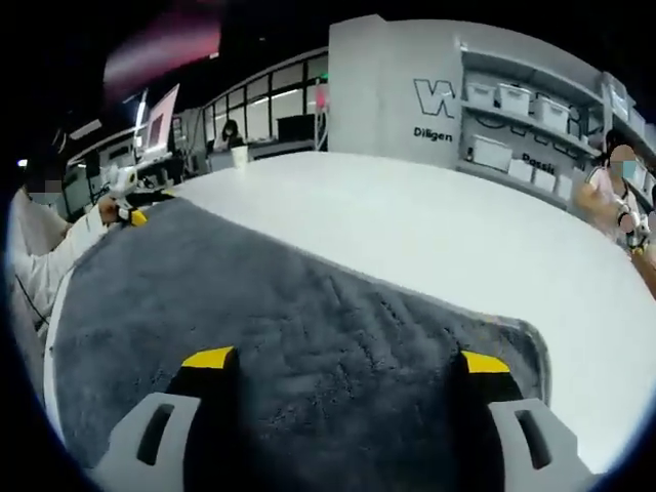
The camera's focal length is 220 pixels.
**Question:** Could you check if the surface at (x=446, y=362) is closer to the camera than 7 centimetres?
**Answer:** no

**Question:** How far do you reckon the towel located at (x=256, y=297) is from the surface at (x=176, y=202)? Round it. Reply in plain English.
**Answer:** The towel located at (x=256, y=297) and the surface at (x=176, y=202) sit about 44 centimetres from each other.

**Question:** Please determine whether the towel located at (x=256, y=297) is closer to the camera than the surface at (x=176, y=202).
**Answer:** yes

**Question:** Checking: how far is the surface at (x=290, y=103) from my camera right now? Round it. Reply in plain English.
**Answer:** The surface at (x=290, y=103) is at a depth of 343 centimetres.

